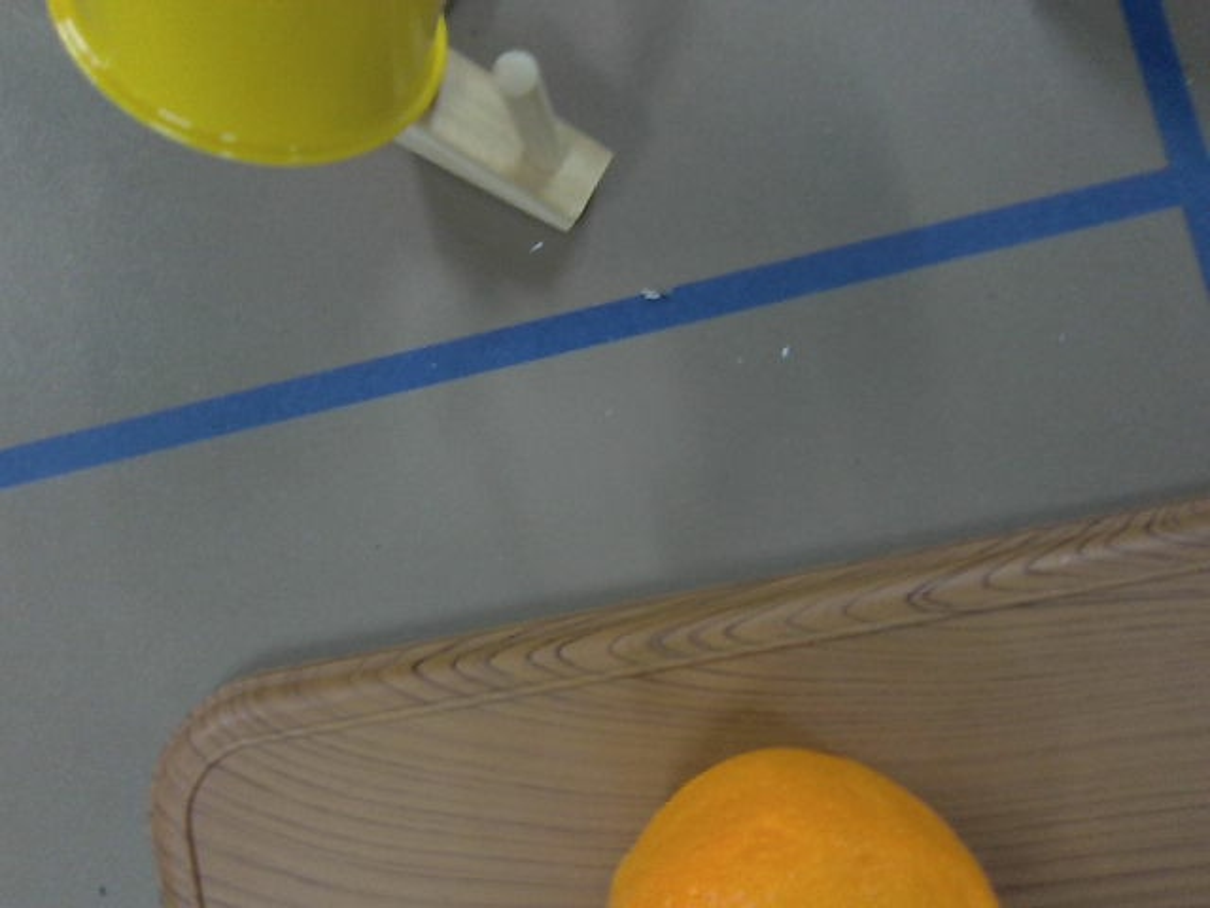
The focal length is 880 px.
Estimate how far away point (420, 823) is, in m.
0.203
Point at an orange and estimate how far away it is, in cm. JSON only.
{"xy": [783, 827], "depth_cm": 15.4}
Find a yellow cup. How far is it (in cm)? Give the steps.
Location: (250, 80)
Edge pixels: (93, 82), (439, 82)
Size in the image = 439 - 93 = 346 px
Physical size ≈ 6.6 cm
Depth = focal length · physical size / size in the image = 880 · 6.6 / 346 = 16.8 cm
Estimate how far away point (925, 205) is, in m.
0.218
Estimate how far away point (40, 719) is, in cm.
22.3
